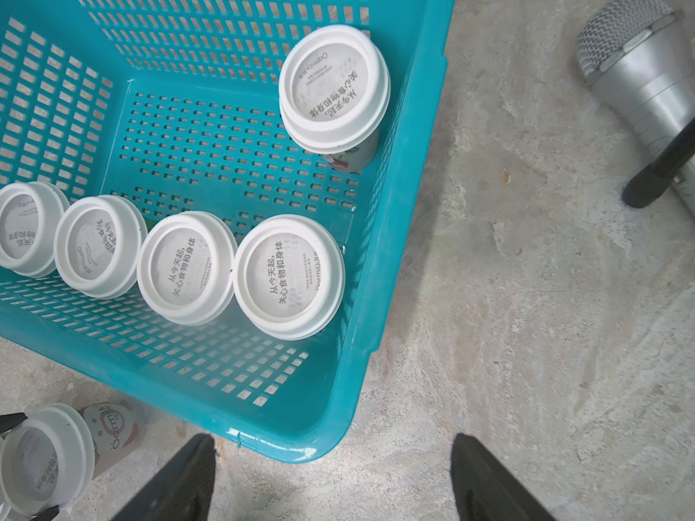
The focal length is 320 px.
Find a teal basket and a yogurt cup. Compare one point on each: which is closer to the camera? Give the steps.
Teal basket: at (113, 88), depth ≈ 32.8 cm
Yogurt cup: at (335, 74), depth ≈ 20.8 cm
Depths: 20.8 < 32.8
Answer: yogurt cup
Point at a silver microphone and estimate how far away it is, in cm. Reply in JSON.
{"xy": [635, 59], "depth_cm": 19.2}
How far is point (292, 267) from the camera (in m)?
0.20
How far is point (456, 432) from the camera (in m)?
0.24
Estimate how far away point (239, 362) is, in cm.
22.0
